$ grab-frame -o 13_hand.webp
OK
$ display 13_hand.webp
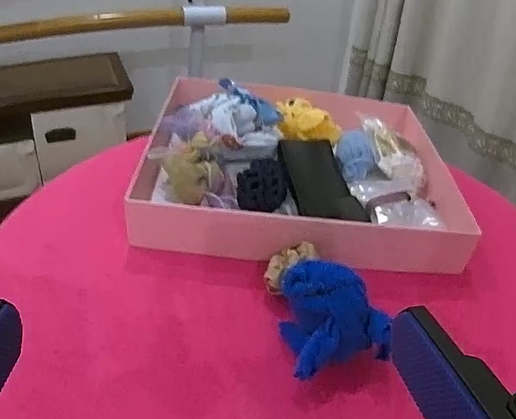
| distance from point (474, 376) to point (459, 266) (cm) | 34.7 |
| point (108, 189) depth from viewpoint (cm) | 42.4 |
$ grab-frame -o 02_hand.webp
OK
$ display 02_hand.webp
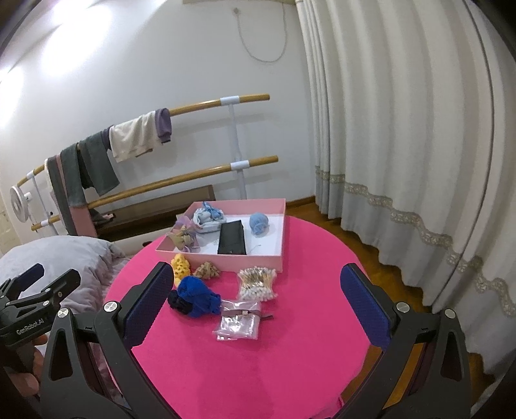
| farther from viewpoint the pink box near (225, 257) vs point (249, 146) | point (249, 146) |
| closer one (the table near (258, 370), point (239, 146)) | table near (258, 370) |
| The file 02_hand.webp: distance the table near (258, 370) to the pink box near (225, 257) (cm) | 22.1 |
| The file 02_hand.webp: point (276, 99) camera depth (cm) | 151.6 |
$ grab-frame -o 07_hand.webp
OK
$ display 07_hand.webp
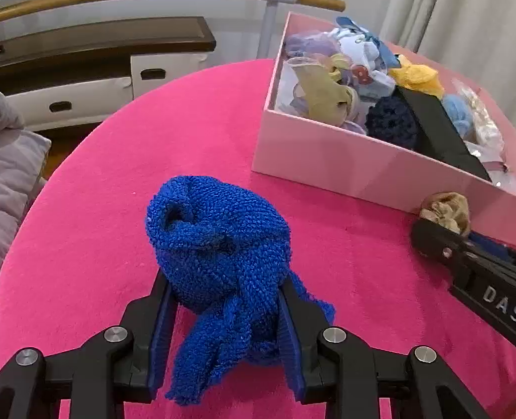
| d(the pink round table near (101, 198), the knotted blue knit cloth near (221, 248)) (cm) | 11.4 |
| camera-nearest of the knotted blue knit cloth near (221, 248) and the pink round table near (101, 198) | knotted blue knit cloth |
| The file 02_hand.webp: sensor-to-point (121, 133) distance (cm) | 103.4 |
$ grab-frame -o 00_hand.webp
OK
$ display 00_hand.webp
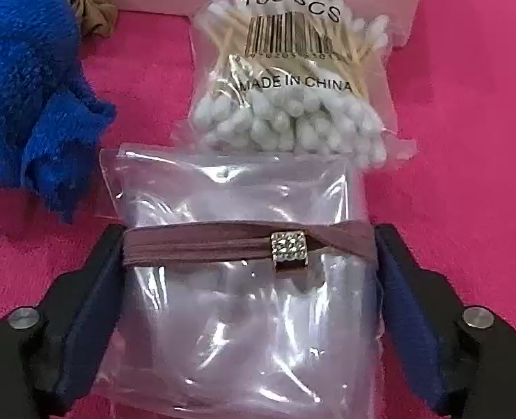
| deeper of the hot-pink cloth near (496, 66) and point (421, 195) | hot-pink cloth near (496, 66) |
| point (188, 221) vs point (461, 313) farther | point (188, 221) |
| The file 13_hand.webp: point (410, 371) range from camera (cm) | 10.0 |
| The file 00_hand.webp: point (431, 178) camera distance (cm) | 13.7 |
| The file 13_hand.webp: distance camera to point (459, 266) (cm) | 39.1 |
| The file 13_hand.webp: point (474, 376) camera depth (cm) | 7.8 |
